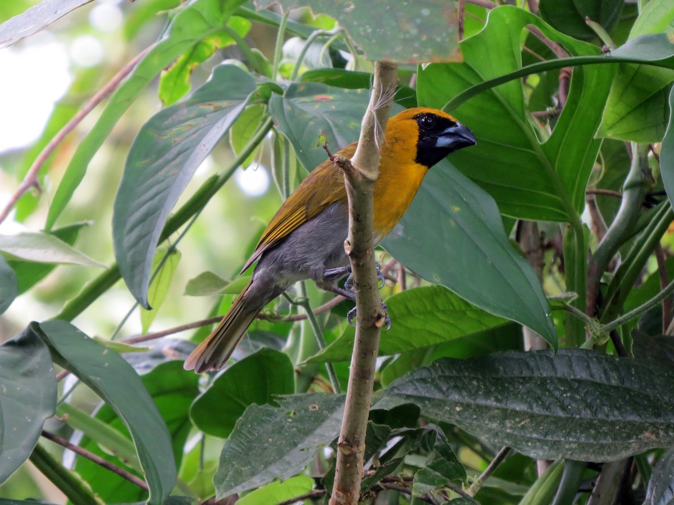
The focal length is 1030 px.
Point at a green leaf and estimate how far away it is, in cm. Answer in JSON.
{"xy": [169, 168], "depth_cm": 43.2}
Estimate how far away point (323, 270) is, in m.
0.490
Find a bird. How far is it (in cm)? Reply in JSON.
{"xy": [327, 222], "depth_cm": 49.2}
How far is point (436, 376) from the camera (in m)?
0.422
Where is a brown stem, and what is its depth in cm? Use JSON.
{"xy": [95, 459], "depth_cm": 44.4}
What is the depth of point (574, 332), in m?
0.454
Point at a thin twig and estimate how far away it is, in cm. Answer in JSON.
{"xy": [218, 318], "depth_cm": 54.2}
